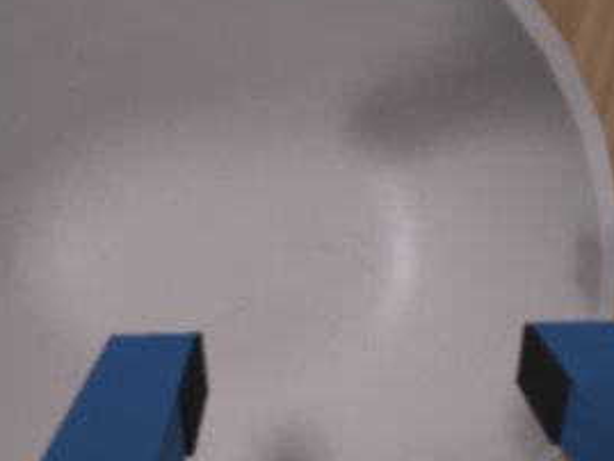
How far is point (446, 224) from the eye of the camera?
0.122 metres

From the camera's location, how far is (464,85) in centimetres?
10.2

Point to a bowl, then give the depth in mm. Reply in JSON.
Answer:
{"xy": [151, 163], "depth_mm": 126}

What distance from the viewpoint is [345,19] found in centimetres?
10.5

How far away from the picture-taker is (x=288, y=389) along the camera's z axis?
0.147m

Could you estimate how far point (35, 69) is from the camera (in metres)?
0.115

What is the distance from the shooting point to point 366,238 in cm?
13.3

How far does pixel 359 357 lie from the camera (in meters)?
0.141
